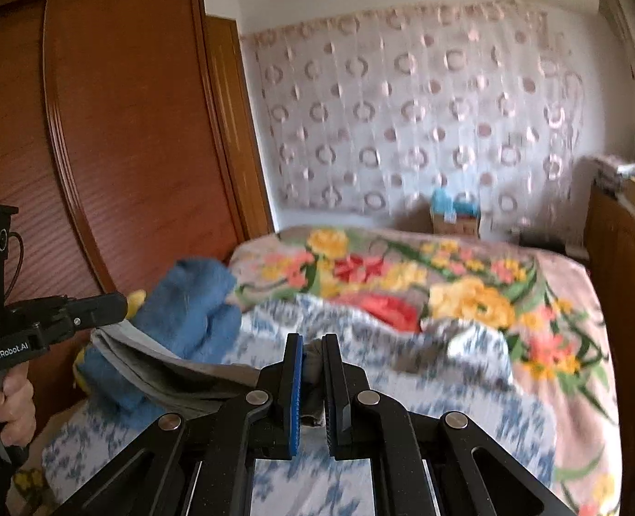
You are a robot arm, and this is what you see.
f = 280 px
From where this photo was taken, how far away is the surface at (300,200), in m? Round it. 2.33 metres
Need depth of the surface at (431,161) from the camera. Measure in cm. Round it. 175 centimetres
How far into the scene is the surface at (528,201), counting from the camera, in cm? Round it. 152 centimetres
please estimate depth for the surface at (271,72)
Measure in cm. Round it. 187 centimetres
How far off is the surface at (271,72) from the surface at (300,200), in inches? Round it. 42 inches
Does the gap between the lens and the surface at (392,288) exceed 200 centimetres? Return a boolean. False
